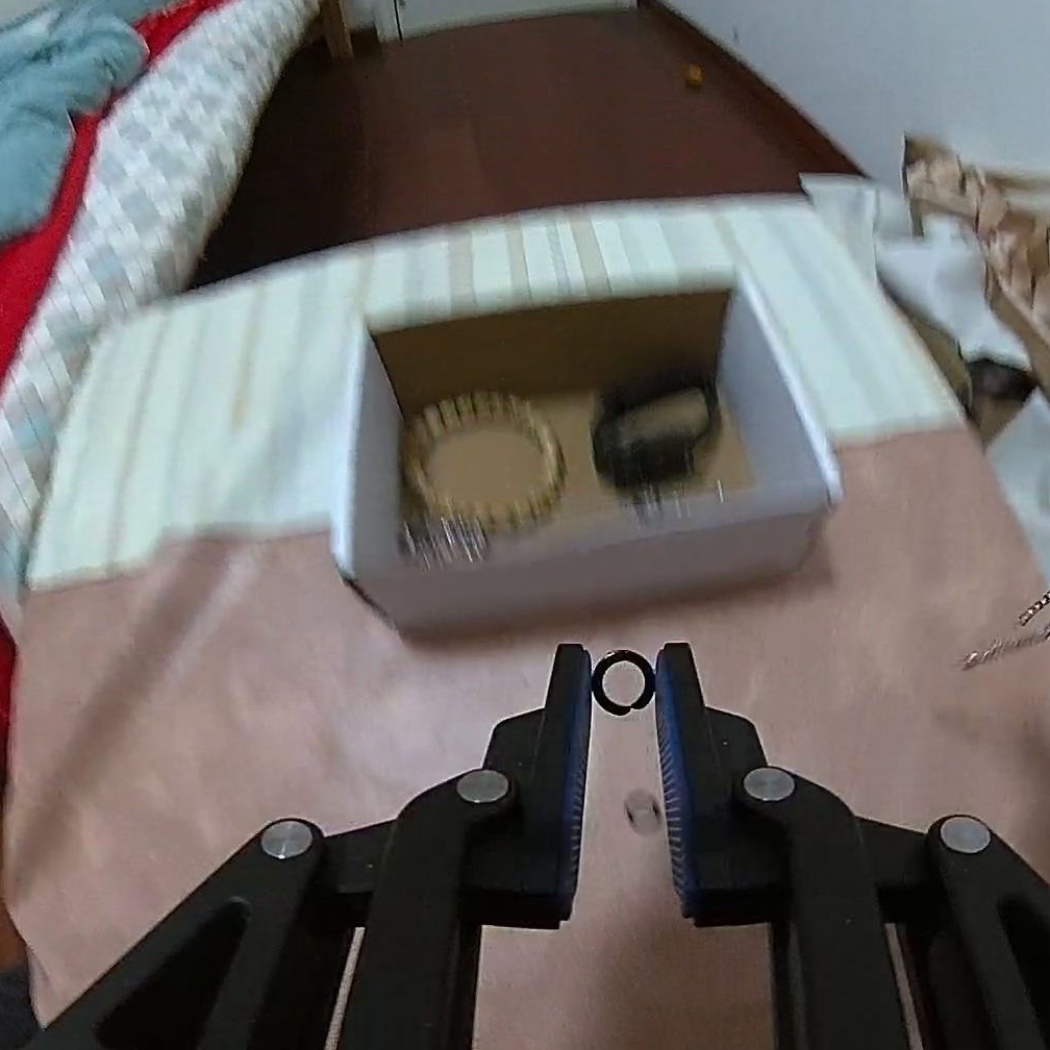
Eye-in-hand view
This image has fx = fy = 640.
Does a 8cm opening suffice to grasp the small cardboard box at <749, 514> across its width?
nope
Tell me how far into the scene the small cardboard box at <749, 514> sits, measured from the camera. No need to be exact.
22cm
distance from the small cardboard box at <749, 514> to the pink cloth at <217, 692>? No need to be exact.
24cm
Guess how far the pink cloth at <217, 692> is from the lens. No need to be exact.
24cm
